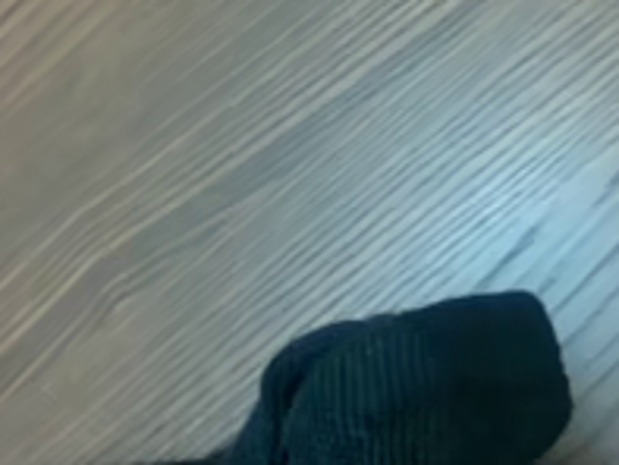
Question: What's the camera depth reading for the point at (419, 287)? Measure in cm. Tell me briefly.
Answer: That's 39.1 cm.

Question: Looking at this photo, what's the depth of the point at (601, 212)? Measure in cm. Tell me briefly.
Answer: Roughly 37.4 cm.

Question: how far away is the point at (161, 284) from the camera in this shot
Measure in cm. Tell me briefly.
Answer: Estimated at 42.5 cm.

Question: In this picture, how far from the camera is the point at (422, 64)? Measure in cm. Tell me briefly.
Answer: Somewhere near 40.3 cm.

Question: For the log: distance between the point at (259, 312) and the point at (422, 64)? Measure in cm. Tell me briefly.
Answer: Looks like 11.8 cm.

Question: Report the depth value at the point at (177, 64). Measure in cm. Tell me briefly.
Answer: 43.6 cm or so.

